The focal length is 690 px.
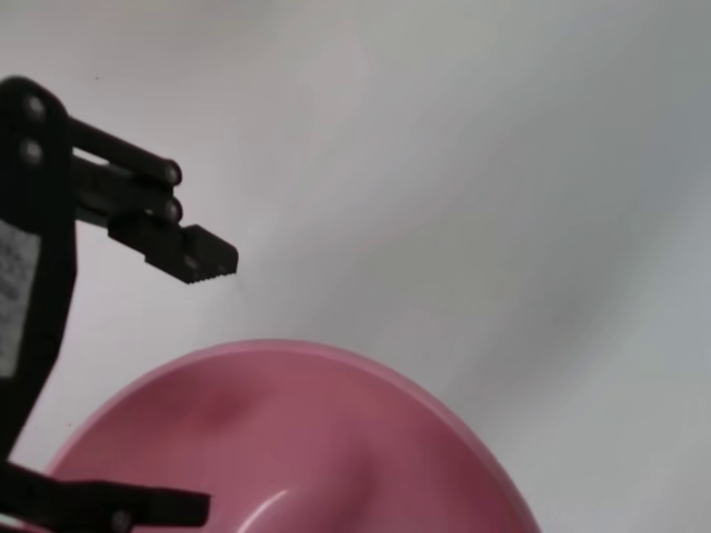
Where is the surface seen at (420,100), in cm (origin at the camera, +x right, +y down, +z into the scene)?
(1.9, -3.7, 16.0)

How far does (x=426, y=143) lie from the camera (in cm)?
15.9

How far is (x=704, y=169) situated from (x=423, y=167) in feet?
0.191

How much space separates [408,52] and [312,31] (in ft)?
0.078

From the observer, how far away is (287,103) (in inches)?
6.58

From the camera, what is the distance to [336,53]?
0.165 metres

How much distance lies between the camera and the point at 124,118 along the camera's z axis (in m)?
0.180

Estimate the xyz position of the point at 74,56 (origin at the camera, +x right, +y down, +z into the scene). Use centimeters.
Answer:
(-7.0, -5.5, 18.6)

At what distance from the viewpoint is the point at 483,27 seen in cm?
15.8

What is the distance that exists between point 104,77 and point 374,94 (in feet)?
0.239

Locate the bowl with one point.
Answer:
(334, 445)

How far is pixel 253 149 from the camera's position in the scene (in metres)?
0.170

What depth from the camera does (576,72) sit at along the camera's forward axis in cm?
15.4

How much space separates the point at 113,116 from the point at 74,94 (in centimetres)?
1.4

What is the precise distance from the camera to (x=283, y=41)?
168 mm
